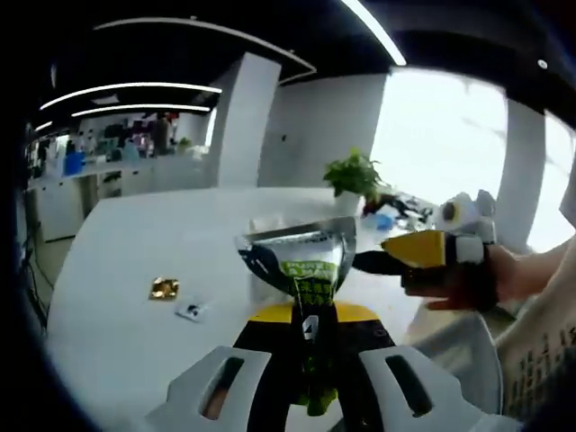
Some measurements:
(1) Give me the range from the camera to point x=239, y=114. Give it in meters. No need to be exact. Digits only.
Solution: 2.29
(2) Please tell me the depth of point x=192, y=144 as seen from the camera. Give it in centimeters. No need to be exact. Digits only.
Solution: 424
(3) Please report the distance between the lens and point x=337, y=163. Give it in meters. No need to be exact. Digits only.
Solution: 1.05
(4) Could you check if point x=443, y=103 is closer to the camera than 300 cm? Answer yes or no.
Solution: yes
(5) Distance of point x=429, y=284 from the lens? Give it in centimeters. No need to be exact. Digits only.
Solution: 17
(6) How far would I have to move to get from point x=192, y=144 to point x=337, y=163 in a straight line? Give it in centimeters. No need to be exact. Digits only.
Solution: 494
